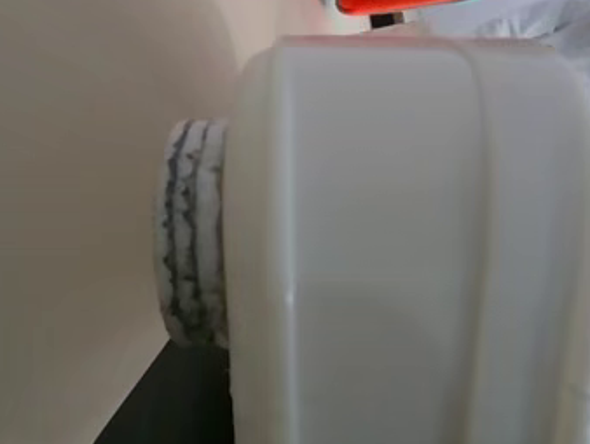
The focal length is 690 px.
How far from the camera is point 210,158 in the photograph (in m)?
0.061

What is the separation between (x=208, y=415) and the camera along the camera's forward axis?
6.8 cm

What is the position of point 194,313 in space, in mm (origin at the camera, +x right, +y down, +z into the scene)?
(-9, 8, 61)

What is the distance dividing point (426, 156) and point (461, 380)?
19 millimetres

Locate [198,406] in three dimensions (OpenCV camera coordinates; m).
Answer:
(-0.010, 0.019, 0.069)

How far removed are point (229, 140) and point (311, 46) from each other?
0.012m

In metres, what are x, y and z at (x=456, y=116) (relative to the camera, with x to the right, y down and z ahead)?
(0.013, -0.009, 0.058)

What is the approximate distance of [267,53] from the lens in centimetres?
6.2

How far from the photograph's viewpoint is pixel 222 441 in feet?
0.213

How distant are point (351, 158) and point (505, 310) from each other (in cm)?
1.8

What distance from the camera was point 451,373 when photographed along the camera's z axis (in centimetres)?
5.6

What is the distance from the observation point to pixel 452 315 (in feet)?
0.183

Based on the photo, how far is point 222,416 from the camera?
68 mm

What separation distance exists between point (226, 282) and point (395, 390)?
17 mm

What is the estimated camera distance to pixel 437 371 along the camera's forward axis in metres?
0.056

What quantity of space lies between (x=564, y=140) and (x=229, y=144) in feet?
0.092

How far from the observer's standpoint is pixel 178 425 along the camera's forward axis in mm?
66
